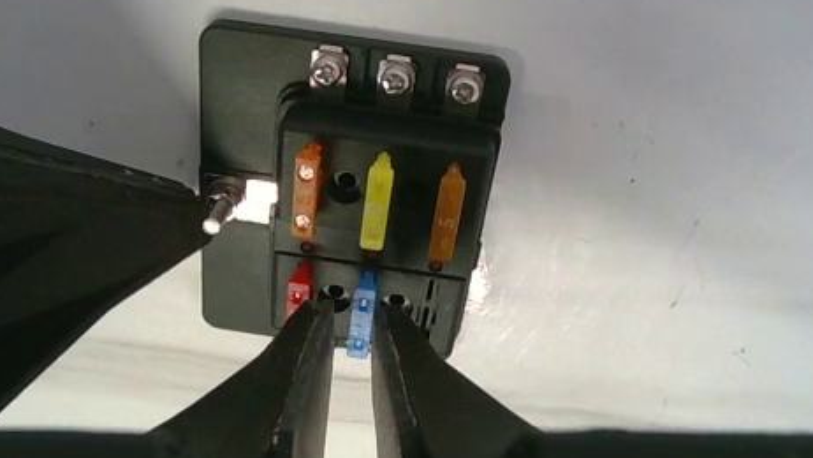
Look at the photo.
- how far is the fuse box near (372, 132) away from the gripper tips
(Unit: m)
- 0.040 m
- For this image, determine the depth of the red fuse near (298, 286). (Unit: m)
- 0.159 m
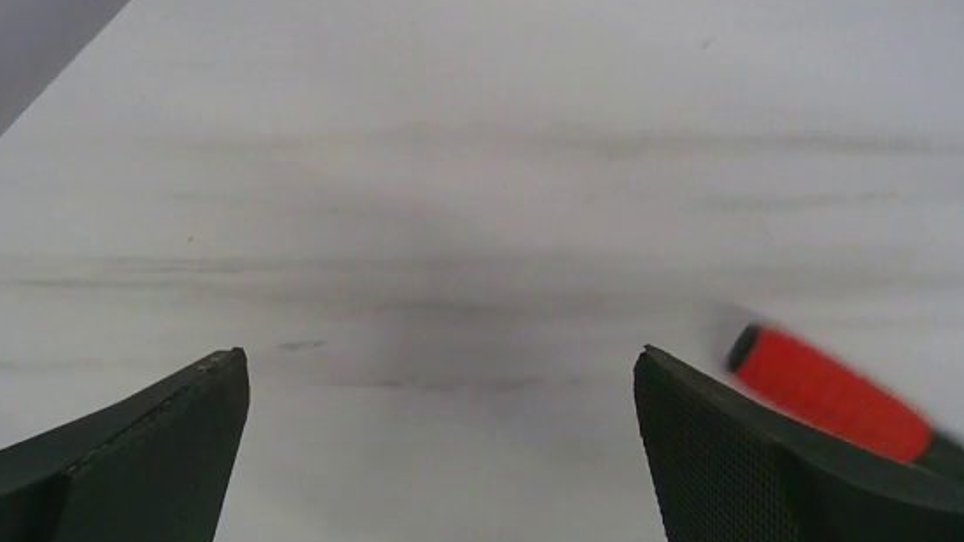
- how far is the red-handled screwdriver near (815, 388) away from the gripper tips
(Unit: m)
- 0.130 m
